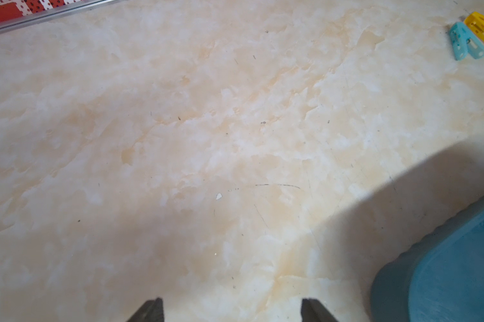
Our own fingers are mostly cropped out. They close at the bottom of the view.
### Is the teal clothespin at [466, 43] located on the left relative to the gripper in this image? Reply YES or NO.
NO.

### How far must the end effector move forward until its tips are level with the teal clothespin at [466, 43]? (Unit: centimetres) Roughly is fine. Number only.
27

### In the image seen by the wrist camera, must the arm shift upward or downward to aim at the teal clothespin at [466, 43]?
up

